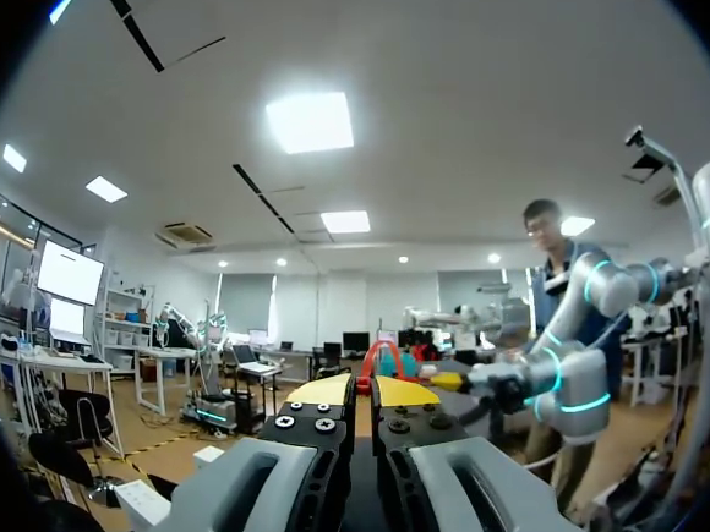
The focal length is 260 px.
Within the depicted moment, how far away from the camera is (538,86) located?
3.746 ft

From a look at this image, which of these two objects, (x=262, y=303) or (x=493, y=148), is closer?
(x=493, y=148)

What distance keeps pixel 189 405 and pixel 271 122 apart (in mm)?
2998

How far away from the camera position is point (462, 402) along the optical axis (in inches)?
61.51

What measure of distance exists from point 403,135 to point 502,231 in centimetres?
275.4

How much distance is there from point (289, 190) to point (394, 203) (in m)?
1.250

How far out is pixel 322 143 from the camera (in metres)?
1.930

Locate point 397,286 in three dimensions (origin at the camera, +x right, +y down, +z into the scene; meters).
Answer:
(0.827, 0.410, 5.035)

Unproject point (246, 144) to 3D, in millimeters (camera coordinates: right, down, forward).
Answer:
(-962, -1060, 1961)

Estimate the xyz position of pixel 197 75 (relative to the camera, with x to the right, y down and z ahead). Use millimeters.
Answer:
(-1091, -1290, 1152)

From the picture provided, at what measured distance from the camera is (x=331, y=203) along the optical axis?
305.5 centimetres

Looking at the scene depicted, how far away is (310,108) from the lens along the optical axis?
5.078 feet

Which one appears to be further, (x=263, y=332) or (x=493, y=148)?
(x=263, y=332)

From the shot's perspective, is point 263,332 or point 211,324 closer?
point 211,324

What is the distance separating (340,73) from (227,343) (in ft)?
11.087

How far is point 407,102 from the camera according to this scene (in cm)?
155.9

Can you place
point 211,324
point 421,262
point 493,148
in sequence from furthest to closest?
point 421,262 > point 211,324 > point 493,148

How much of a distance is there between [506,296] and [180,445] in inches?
139.33

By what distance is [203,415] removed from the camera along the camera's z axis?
2041mm

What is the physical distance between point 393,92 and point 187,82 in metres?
1.480

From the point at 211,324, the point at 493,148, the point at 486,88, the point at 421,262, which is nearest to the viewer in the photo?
the point at 486,88

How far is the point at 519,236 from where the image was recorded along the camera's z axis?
387.0cm

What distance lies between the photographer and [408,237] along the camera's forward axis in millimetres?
4084
